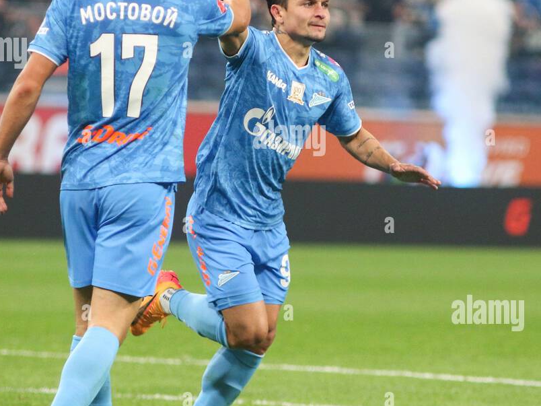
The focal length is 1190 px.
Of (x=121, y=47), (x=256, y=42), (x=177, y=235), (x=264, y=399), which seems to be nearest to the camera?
(x=121, y=47)

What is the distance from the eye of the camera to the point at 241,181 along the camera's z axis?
5834 mm

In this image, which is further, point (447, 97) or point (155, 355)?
point (447, 97)

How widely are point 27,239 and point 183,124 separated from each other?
41.7 feet

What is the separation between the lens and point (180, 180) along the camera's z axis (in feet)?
16.5

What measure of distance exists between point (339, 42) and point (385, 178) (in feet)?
7.81

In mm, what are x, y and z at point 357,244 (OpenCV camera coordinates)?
(1341, 641, 18334)

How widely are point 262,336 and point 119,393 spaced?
1915 millimetres

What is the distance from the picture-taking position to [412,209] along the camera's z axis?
1821cm

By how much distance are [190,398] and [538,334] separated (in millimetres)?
4486

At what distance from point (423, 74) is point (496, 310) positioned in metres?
9.04

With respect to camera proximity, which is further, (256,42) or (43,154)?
(43,154)

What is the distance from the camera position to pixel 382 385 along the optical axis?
783 centimetres

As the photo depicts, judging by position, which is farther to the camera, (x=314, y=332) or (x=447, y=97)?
(x=447, y=97)

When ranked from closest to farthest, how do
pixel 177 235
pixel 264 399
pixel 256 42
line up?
1. pixel 256 42
2. pixel 264 399
3. pixel 177 235

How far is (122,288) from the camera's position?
4834mm

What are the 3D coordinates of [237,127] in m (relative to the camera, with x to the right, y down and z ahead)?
(-0.16, -0.37, 5.84)

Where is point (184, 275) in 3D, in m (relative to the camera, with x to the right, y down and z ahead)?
(-1.00, 0.84, 13.86)

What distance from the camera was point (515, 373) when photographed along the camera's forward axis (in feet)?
27.8

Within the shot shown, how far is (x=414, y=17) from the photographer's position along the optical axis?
21.9 meters

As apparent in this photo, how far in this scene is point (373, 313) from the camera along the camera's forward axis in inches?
464

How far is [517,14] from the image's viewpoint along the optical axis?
73.2 feet

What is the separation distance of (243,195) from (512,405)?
2405 millimetres
